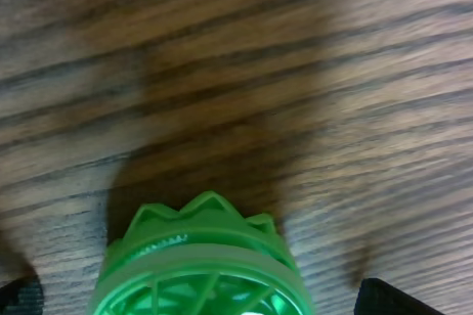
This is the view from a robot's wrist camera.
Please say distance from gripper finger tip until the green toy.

32 millimetres

